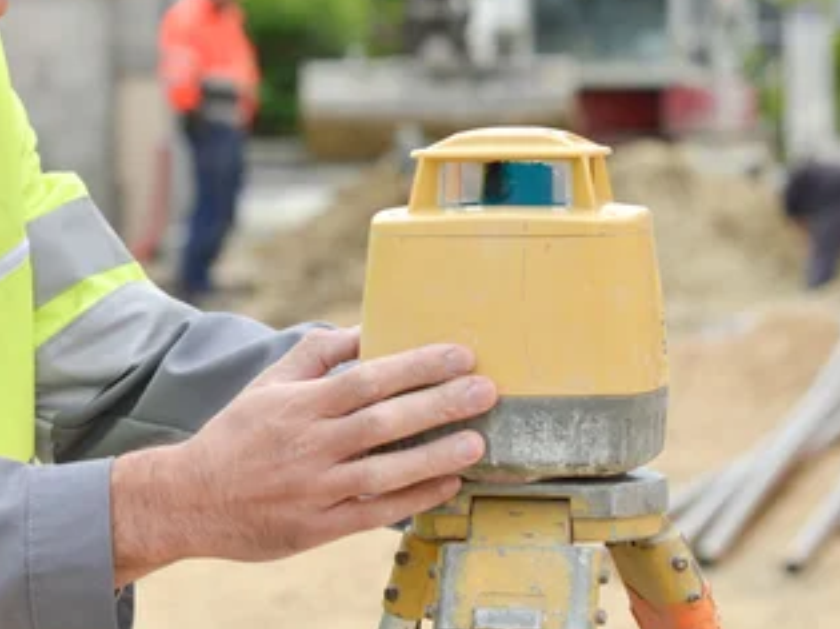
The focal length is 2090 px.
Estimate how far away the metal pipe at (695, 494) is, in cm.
707.4
